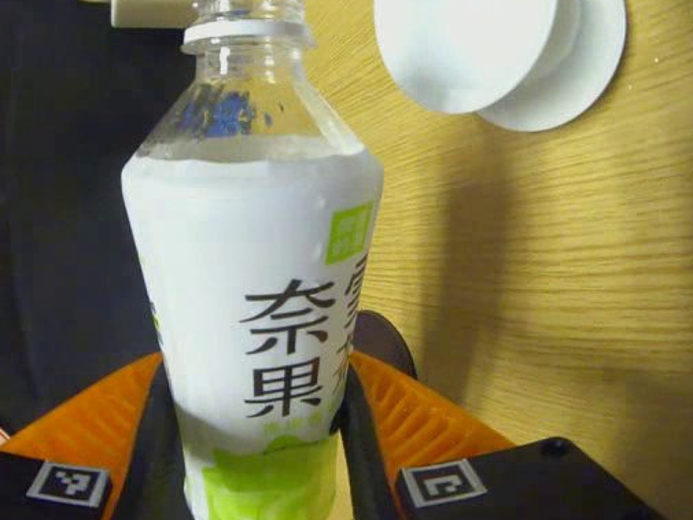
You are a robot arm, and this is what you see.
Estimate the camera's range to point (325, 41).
~29.4cm
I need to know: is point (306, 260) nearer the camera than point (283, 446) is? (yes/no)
Yes
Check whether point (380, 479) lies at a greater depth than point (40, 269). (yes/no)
No
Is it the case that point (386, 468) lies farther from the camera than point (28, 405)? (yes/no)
No
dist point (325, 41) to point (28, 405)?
~60.6cm
